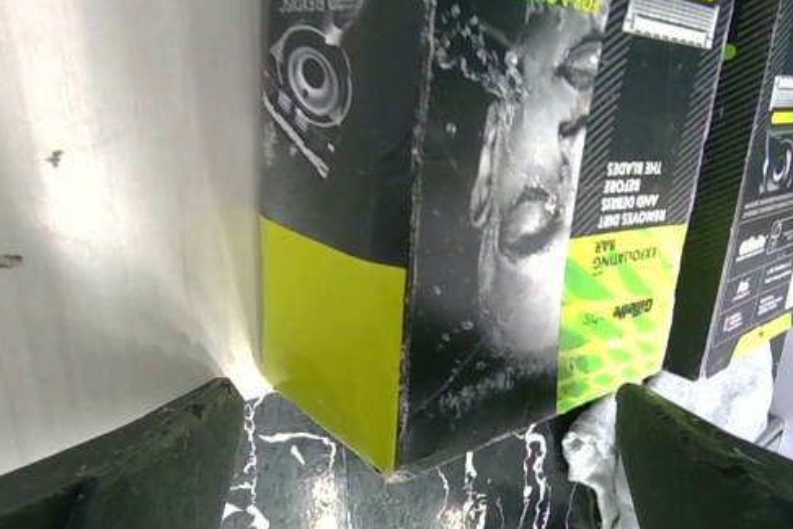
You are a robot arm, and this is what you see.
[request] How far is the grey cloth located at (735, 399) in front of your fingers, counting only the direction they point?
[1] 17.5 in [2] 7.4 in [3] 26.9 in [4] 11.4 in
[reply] 2
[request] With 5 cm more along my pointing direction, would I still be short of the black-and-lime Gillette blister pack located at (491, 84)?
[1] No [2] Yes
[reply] 1
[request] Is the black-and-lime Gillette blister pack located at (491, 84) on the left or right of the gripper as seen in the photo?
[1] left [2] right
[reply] 2
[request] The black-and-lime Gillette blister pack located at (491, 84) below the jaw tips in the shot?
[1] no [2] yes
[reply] 1
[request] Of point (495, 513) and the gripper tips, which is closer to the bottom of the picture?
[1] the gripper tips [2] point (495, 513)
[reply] 2
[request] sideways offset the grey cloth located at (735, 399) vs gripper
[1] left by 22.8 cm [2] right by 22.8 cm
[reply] 2
